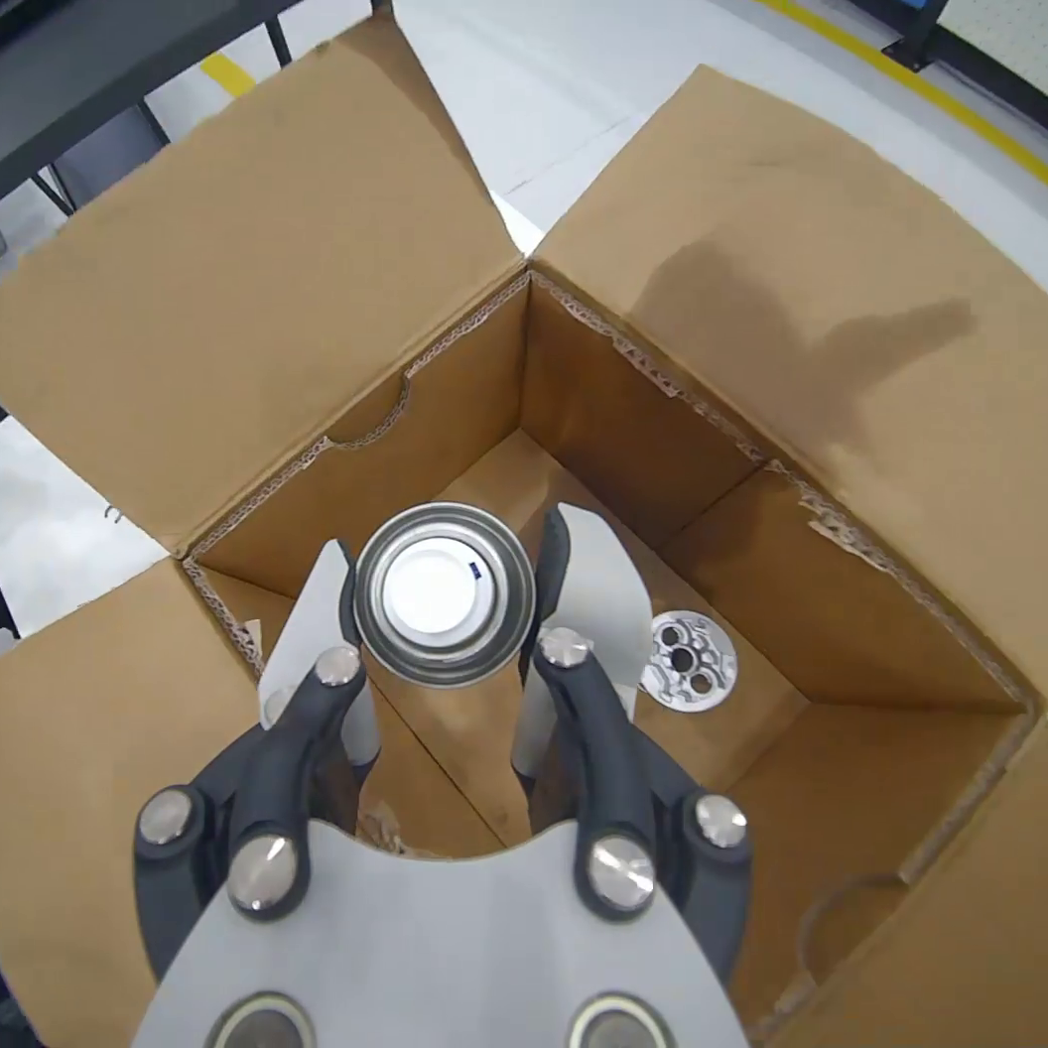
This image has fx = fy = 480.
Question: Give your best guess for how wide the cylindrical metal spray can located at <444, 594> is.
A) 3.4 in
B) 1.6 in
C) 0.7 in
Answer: B

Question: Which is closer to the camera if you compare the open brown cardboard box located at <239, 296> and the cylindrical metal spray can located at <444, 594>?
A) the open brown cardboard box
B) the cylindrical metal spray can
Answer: B

